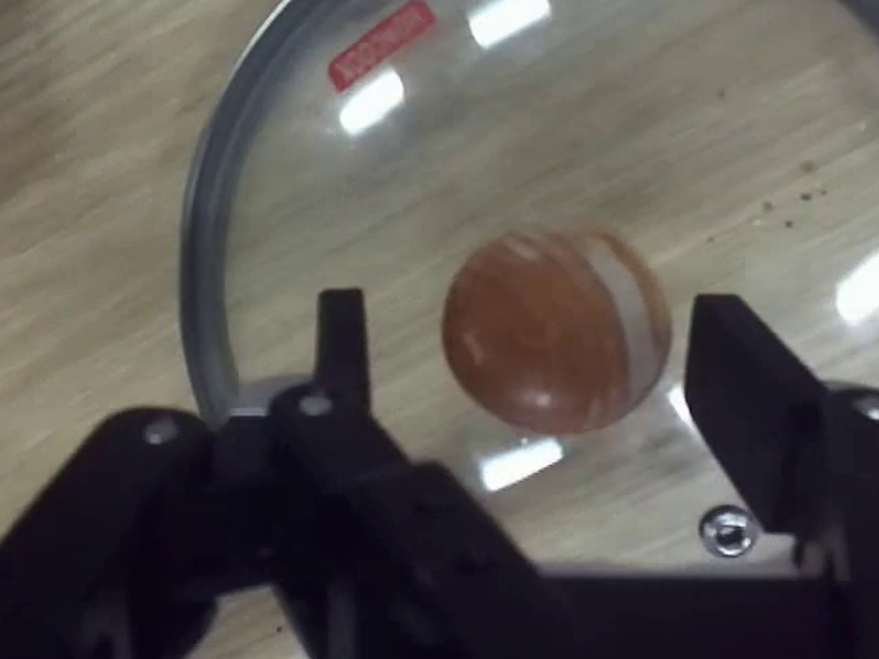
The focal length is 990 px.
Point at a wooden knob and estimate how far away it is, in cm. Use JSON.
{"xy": [557, 303], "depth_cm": 17.1}
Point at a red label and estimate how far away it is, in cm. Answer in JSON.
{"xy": [407, 20], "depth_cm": 21.2}
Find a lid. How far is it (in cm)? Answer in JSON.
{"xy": [600, 105], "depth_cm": 20.6}
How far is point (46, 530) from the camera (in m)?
0.098
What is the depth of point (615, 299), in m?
0.173
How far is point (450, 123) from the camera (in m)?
0.212
